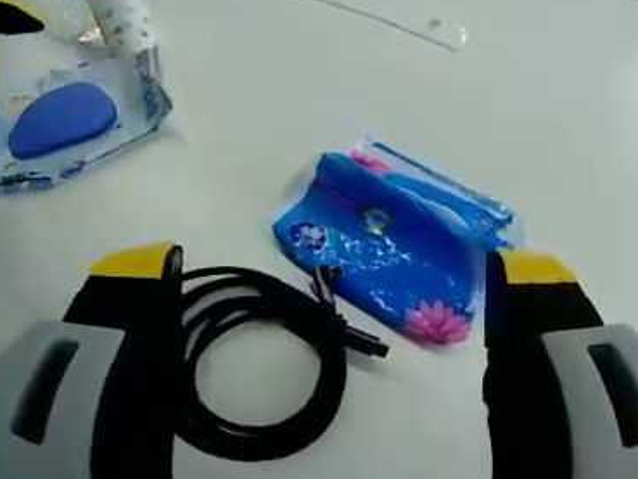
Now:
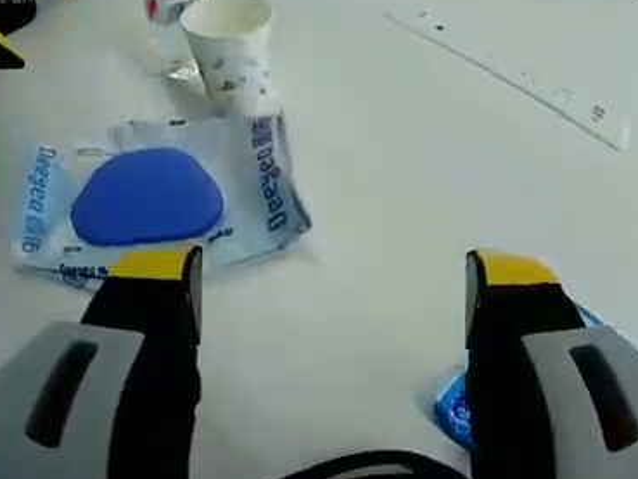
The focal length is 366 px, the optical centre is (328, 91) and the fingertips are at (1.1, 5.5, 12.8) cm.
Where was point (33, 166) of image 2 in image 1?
out of view
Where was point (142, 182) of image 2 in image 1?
[58, 109]
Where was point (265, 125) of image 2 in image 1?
[145, 55]
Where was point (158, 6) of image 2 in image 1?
out of view
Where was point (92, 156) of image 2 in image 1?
[22, 101]
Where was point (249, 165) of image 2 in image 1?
[135, 83]
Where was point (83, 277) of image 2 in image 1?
[18, 182]
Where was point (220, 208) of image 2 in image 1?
[114, 114]
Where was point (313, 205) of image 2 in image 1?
[174, 93]
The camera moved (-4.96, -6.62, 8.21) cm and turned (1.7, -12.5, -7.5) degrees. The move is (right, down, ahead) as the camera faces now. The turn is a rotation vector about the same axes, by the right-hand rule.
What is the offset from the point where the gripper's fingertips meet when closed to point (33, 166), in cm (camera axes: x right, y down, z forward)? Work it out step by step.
In image 1: out of view, so can't triangulate
Depth by eye ≈ 20.6 cm
Right of the camera ≈ -22.3 cm
Down from the camera ≈ 5.7 cm
From the fingertips = (right, down, depth) − fingertips = (-22.3, 5.7, 20.6) − (1.1, 5.5, 12.8) = (-23.4, 0.2, 7.8) cm
Would the fingertips close on that exact spot? no
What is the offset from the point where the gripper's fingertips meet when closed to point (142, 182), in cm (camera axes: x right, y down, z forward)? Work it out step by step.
In image 1: (58, 109)
Lens distortion: too large to triangulate
Depth by eye ≈ 22.1 cm
Right of the camera ≈ -12.7 cm
Down from the camera ≈ 6.2 cm
From the fingertips = (right, down, depth) − fingertips = (-12.7, 6.2, 22.1) − (1.1, 5.5, 12.8) = (-13.8, 0.7, 9.3) cm
Would the fingertips close on that exact spot? no
